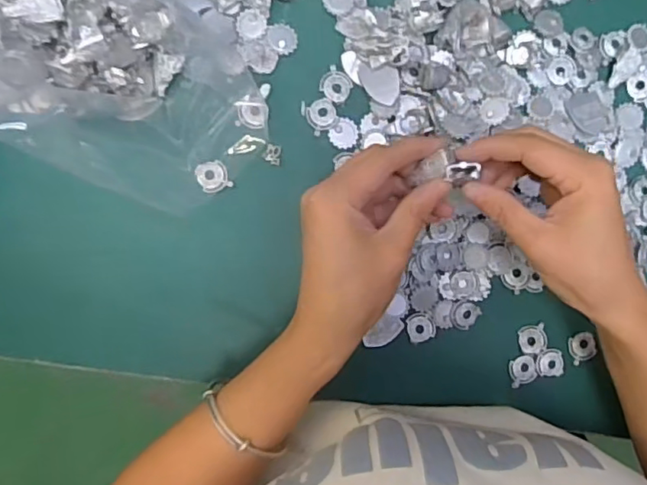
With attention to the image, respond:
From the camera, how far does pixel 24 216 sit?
1.374ft

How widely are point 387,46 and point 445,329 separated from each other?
20.1 cm

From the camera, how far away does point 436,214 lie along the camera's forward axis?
1.084 ft

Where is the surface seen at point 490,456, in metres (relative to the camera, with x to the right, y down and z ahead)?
(0.081, 0.103, 0.258)

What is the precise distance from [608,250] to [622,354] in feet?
0.246

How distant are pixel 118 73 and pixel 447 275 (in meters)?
0.247

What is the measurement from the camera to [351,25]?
423 mm

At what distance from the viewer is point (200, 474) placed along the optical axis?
13.66 inches

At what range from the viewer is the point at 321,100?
42.4cm

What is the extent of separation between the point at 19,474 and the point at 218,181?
967 mm

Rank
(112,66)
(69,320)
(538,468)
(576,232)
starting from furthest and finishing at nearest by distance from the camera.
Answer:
(69,320)
(112,66)
(576,232)
(538,468)

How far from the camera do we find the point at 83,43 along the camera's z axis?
364 mm

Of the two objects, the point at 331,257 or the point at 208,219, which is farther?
the point at 208,219

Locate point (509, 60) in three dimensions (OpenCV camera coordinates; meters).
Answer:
(0.137, -0.129, 0.422)

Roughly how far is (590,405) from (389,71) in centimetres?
28.9

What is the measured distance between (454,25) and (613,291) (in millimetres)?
222

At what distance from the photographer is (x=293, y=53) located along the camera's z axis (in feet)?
1.392

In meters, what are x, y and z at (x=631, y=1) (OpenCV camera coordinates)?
(0.229, -0.175, 0.425)

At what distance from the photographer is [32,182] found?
41.6 centimetres

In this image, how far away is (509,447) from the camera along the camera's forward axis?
26.4 centimetres

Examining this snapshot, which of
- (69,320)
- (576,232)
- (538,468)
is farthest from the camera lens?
(69,320)

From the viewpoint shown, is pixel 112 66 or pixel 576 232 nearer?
pixel 576 232

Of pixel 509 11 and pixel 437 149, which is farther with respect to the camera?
pixel 509 11
